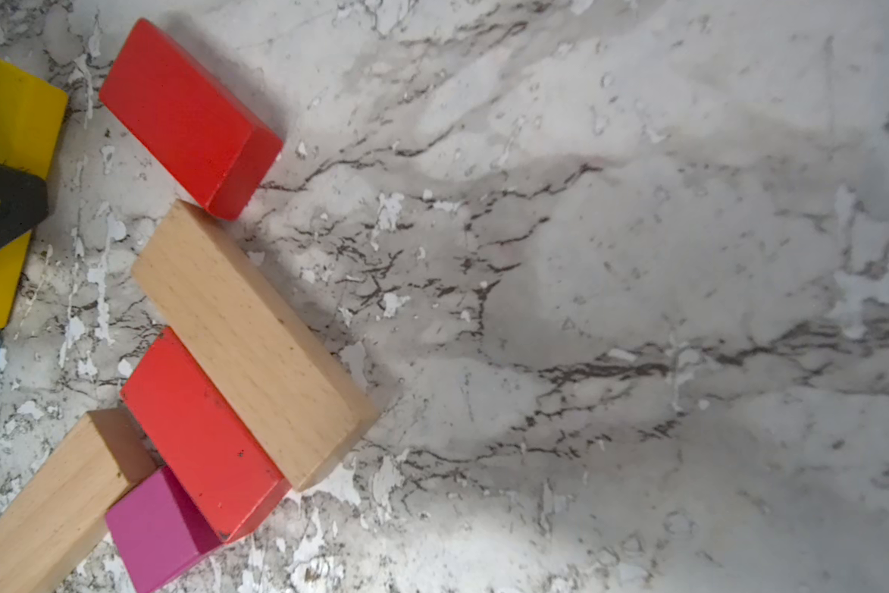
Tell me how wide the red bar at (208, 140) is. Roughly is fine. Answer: The width of the red bar at (208, 140) is 3 cm.
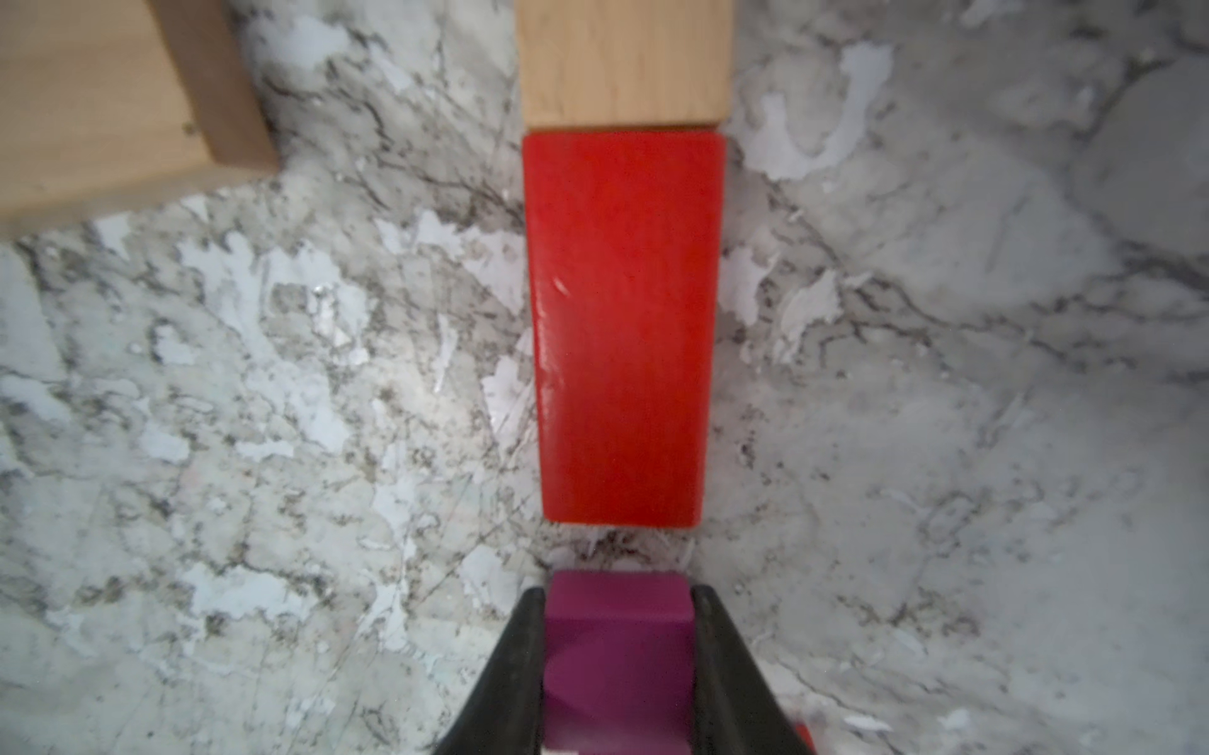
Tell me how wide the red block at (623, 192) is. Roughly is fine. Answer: The width of the red block at (623, 192) is 3 cm.
